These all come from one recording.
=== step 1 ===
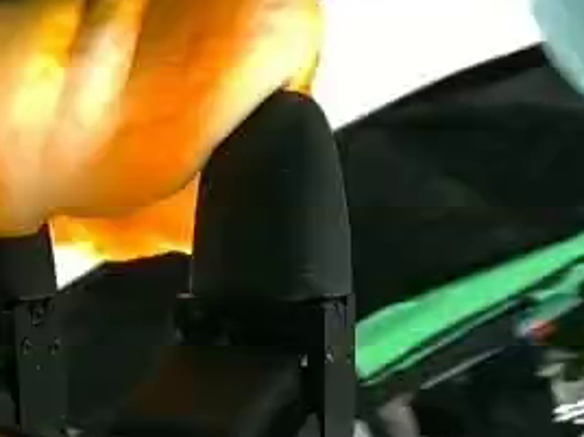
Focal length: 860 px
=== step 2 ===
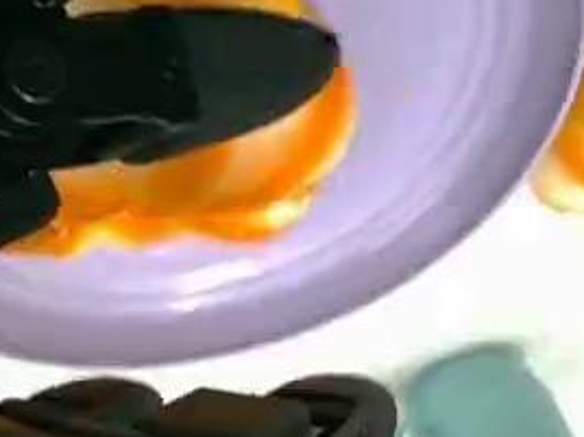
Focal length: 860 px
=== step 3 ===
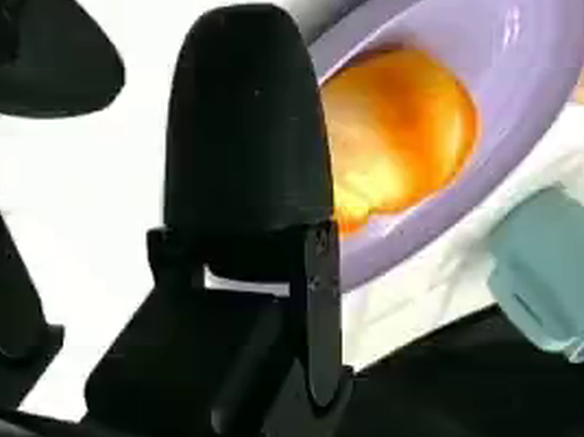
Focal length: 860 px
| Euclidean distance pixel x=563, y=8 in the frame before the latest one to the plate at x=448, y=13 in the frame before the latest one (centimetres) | 2.8 |
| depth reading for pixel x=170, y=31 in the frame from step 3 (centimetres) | 26.3 |
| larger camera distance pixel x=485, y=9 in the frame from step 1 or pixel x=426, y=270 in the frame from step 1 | pixel x=426, y=270 in the frame from step 1 |
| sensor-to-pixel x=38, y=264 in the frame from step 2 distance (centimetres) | 25.6 |
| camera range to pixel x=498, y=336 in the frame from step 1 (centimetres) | 147.3 |
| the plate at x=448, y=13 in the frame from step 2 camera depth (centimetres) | 23.0 |
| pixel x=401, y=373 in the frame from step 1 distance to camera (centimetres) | 132.3 |
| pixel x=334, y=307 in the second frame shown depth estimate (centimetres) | 29.4 |
